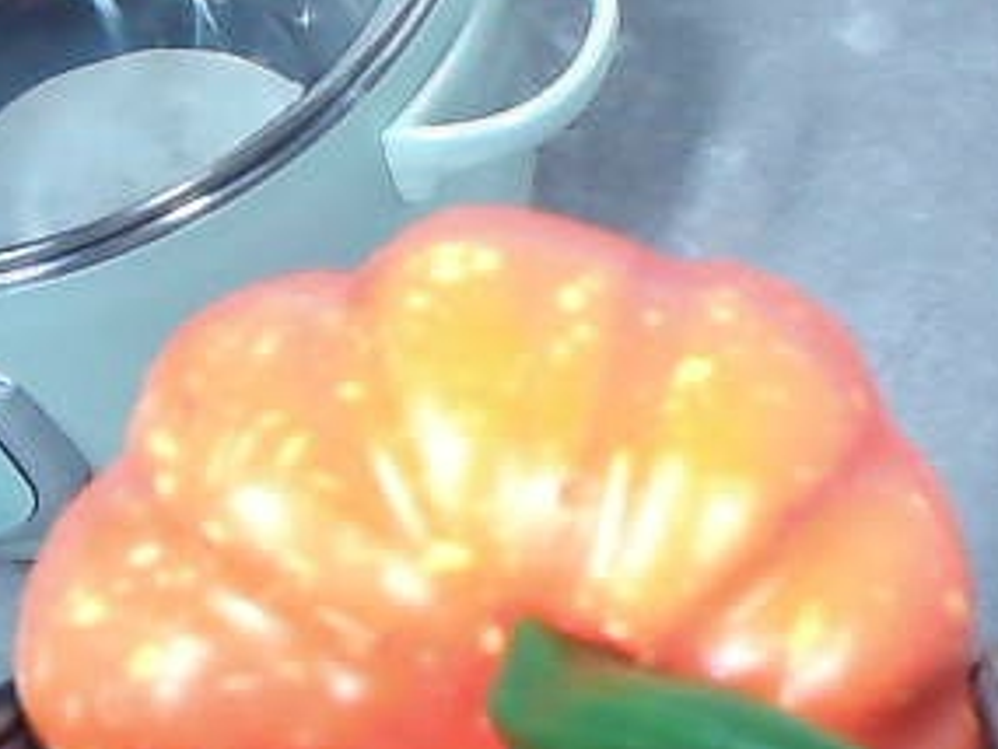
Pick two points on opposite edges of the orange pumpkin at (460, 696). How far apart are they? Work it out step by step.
Real size ~ 6.4 cm
Opposite edges: (29, 721), (969, 667)
Apparent size = sqrt((969 - 29)**2 + (721 - 667)**2) = 942 px
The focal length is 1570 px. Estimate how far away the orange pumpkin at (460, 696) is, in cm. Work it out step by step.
Distance from the camera = focal length * real size / apparent size = 1570 * 6.4 / 942 = 10.7 cm
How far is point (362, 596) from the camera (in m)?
0.101
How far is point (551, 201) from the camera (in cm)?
48.1
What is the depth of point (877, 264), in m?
0.461
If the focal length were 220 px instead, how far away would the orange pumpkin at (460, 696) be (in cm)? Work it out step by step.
Distance from the camera = focal length * real size / apparent size = 220 * 6.4 / 942 = 1.5 cm
